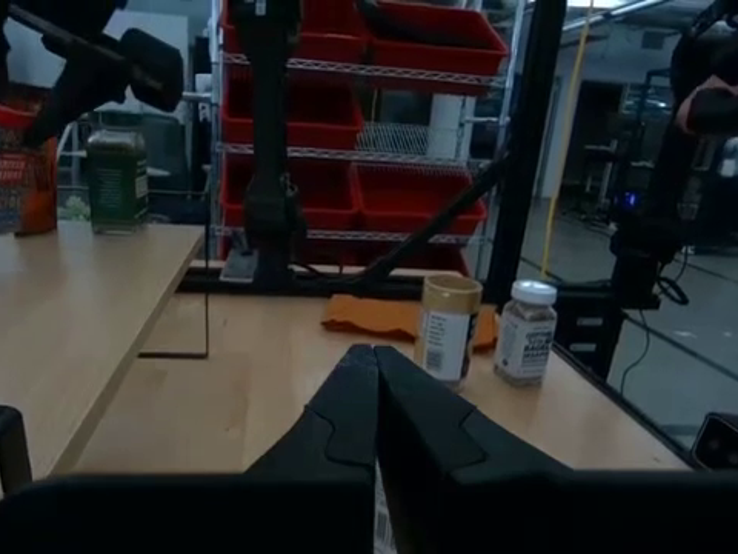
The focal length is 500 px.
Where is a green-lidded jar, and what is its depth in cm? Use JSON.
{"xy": [117, 146], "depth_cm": 42.7}
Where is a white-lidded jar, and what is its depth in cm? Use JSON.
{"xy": [528, 328], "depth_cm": 52.5}
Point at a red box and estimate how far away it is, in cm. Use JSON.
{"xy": [408, 193], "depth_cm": 240.6}
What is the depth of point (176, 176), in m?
3.499
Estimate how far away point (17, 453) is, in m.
0.129
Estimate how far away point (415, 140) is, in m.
2.319
